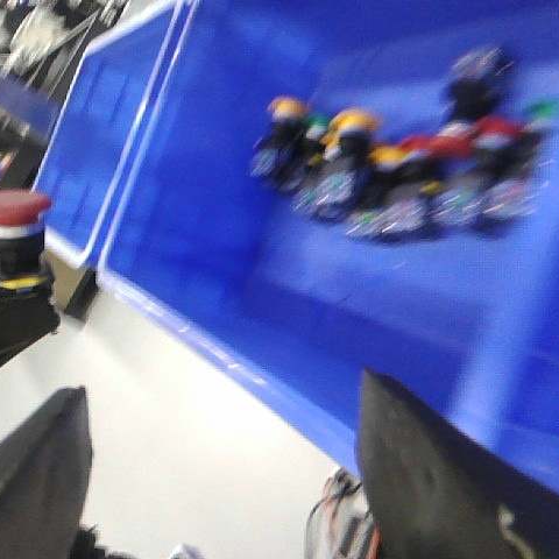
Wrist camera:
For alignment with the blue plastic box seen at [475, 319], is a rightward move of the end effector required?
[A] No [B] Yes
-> B
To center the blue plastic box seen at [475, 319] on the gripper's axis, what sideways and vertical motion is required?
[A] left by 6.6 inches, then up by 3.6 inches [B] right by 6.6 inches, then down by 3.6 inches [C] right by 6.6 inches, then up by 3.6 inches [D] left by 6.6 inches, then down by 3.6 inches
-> B
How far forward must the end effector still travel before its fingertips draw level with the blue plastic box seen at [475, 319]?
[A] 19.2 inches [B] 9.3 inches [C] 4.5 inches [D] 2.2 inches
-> B
